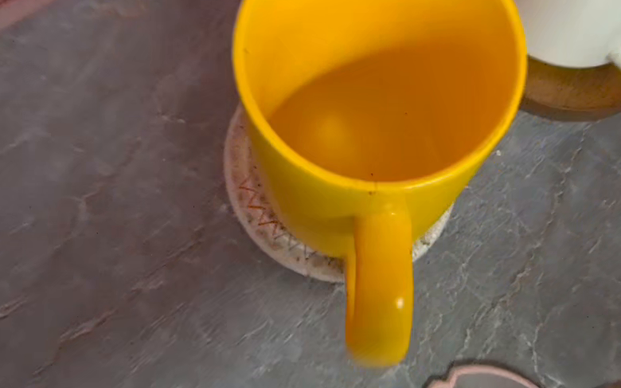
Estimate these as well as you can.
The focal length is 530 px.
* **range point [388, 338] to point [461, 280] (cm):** 10.0
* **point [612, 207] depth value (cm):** 24.1
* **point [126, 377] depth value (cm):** 22.3
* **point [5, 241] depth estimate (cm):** 24.1
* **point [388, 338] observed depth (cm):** 14.3
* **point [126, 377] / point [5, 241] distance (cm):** 8.2
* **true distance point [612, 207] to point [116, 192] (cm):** 22.2
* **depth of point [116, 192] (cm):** 24.7
